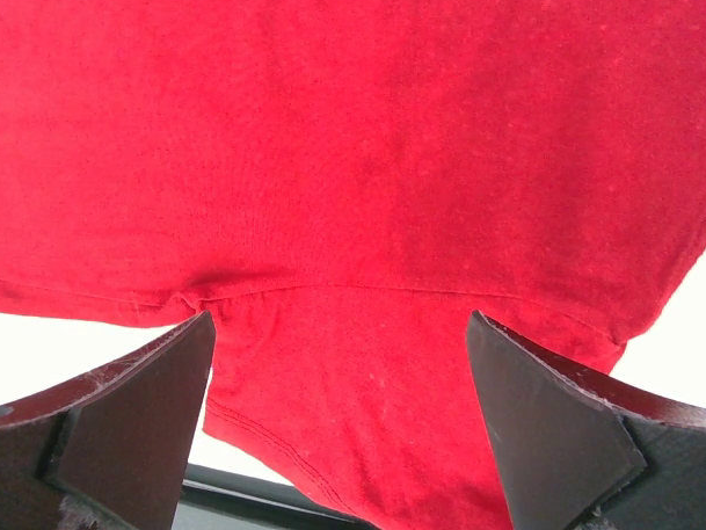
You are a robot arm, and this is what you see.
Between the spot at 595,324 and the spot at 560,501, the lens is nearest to the spot at 560,501.
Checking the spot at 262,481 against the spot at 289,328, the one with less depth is the spot at 289,328.
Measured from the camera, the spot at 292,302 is 10 inches away.
